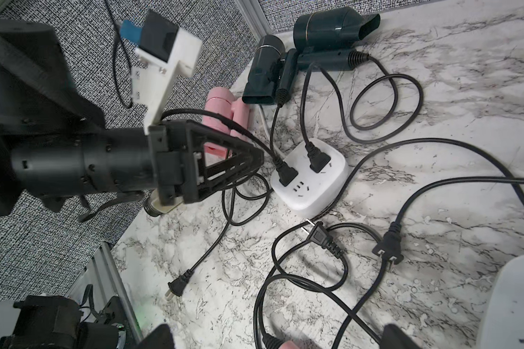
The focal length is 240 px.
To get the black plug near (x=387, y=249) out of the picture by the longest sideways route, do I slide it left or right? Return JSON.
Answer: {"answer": "left"}
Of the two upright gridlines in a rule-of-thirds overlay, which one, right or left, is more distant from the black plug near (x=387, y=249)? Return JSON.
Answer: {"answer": "left"}
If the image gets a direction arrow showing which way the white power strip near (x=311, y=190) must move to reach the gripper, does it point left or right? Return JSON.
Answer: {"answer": "left"}
